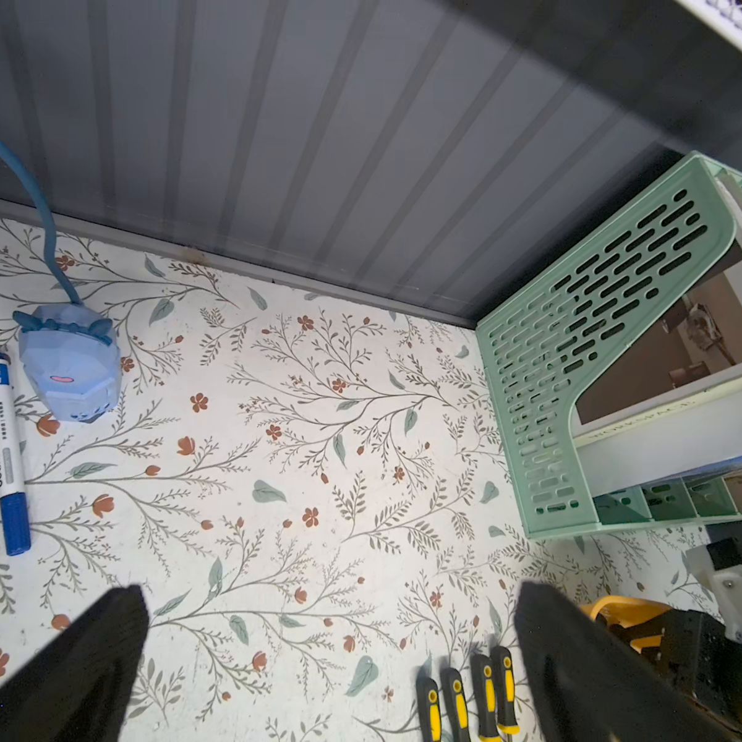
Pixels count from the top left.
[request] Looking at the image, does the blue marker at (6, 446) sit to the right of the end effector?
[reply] no
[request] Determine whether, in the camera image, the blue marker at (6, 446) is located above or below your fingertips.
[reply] above
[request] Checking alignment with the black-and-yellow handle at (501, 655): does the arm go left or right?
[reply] right
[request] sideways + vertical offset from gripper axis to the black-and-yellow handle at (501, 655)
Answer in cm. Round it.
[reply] right 16cm / down 30cm
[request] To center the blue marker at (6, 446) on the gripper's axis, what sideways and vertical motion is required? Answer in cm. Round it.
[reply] left 23cm / down 9cm
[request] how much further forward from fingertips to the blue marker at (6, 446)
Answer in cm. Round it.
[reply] ~18cm
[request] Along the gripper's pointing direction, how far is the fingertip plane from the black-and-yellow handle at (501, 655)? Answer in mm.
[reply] ~167mm
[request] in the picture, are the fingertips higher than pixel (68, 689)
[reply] yes
